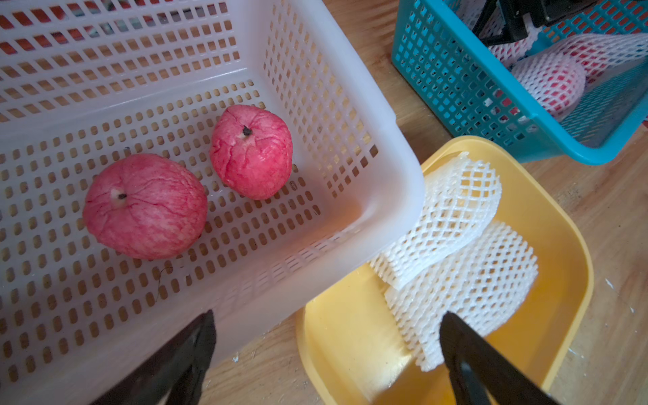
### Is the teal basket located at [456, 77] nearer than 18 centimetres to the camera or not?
No.

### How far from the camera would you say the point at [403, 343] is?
About 20.6 centimetres.

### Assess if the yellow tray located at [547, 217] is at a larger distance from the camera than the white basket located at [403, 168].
Yes.

